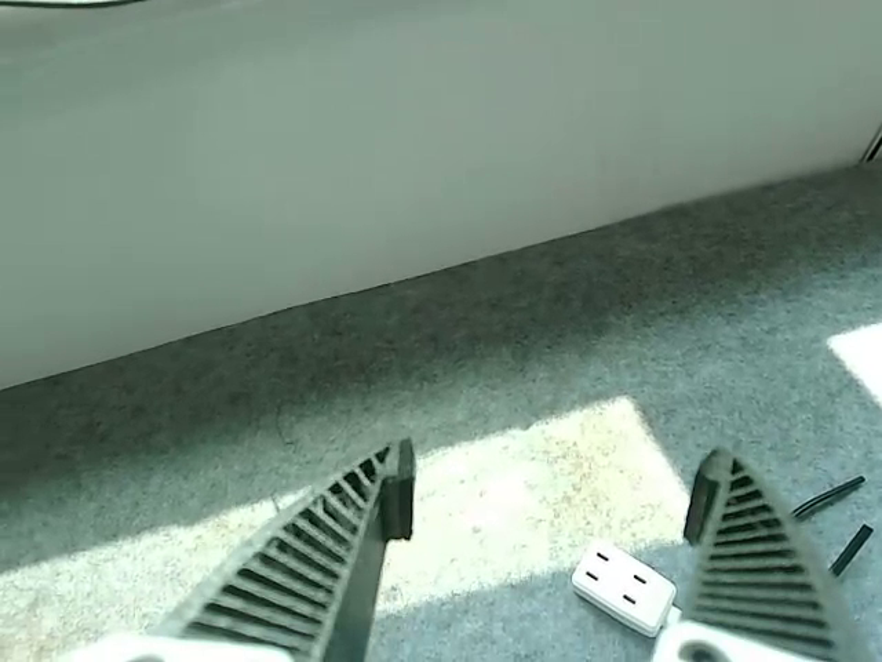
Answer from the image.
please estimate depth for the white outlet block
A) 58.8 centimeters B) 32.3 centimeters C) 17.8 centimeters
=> B
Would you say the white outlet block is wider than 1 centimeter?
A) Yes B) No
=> A
